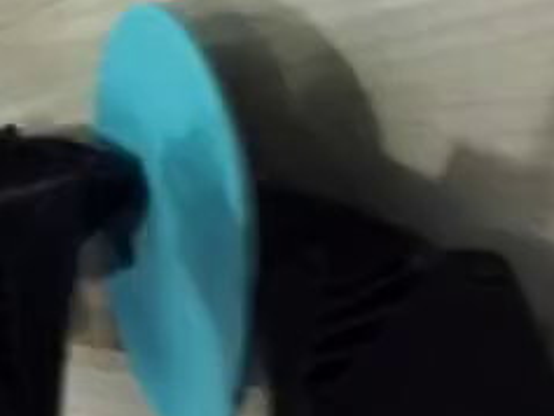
Does the camera see the point at (68, 1) from a shorter distance than the point at (529, 122)? Write 1 for yes and 0 for no. Answer: 0
What's the camera's distance to the point at (146, 300)? Answer: Approx. 9.5 inches.
Which is nearer in depth, the point at (417, 54) or the point at (101, 82)? Answer: The point at (417, 54).
